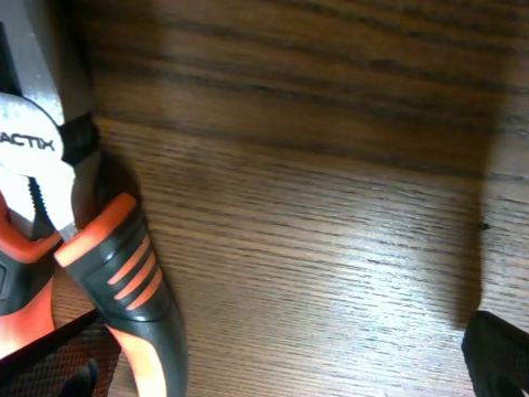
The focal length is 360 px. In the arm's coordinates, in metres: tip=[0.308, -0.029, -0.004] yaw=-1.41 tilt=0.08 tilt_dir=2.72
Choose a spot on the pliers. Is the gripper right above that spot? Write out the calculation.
Pliers: pixel (38, 224)
Going straight down, the gripper lands at: (291, 308)
Error right in the image ≈ -0.054 m
Error up in the image ≈ 0.035 m
Image right, in the arm's axes = (cos(yaw), sin(yaw)) = (cos(-1.41), sin(-1.41)) = (0.160, -0.987)
Image up, in the arm's axes = (-sin(yaw), cos(yaw)) = (0.987, 0.160)
Move = error right × image right + error up × image up = -0.054 × (0.160, -0.987) + 0.035 × (0.987, 0.160) = (0.026, 0.059) m
Goal = tip + move = (0.308, -0.029) + (0.026, 0.059) = (0.334, 0.030) m
Length of the move = √(0.026² + 0.059²) = 0.064 m
Lined up (within 0.02 m)? 0.064 ≥ 0.02, so no
